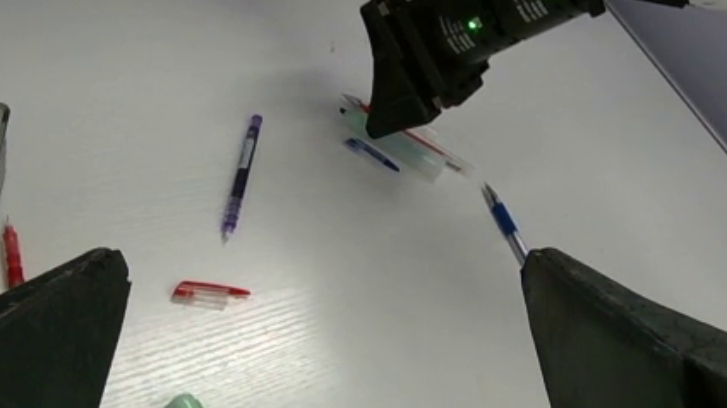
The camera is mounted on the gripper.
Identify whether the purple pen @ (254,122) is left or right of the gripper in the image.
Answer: left
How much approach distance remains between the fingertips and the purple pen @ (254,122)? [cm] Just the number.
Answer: 29.6
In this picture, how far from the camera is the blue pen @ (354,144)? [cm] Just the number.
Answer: 57.2
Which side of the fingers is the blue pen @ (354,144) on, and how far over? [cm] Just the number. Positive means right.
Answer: 1.1
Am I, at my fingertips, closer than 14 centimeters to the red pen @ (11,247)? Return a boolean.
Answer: false
